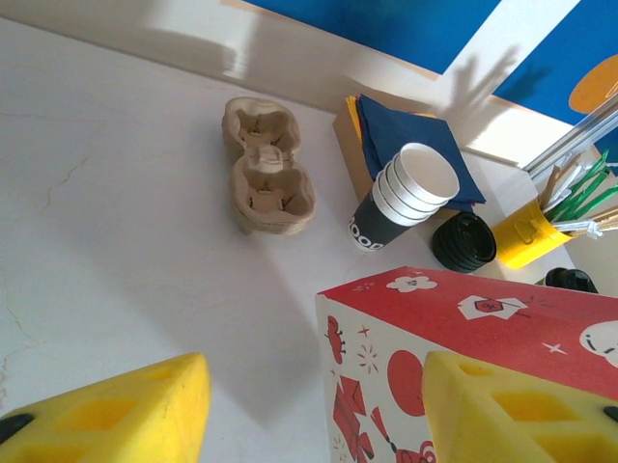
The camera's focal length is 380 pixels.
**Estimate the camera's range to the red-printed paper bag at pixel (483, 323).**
It's roughly 22.5cm from the lens.

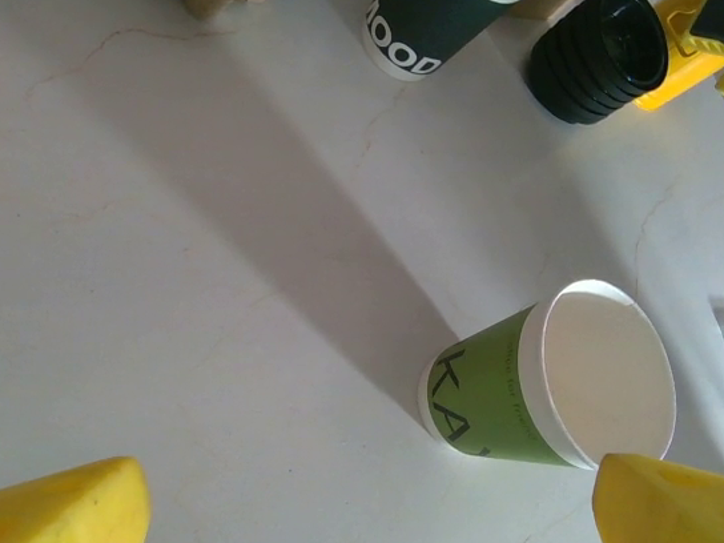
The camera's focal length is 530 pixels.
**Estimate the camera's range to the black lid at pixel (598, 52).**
It's roughly 40.0cm from the lens.

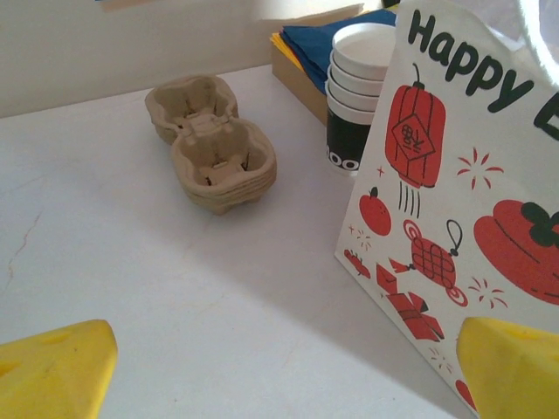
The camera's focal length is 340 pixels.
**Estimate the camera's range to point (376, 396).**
It's roughly 28.8cm from the lens.

